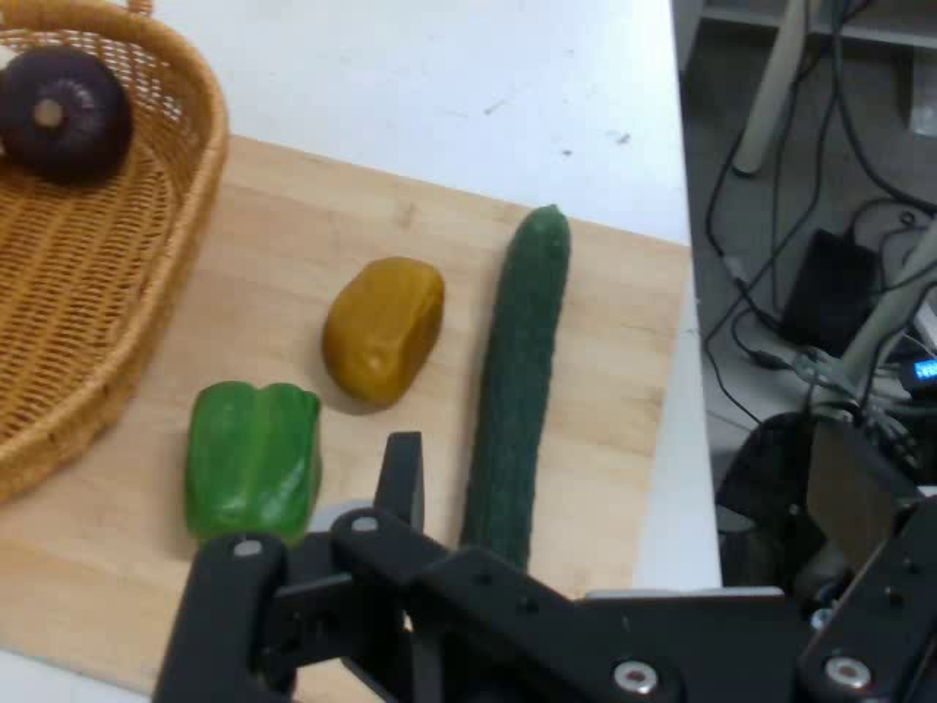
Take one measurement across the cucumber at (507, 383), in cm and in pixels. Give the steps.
Real span: about 3.8 cm
Edges: (481, 380), (549, 389)
Span in the image = sqrt((549 - 481)^2 + (389 - 380)^2) = 69 px
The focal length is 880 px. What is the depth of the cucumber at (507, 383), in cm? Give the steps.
Depth = focal length * real span / span in the image = 880 * 3.8 / 69 = 48.5 cm
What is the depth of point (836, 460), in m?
0.174
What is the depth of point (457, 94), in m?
0.688
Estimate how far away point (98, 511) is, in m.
0.461
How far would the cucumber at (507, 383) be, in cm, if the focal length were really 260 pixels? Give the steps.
Depth = focal length * real span / span in the image = 260 * 3.8 / 69 = 14.3 cm
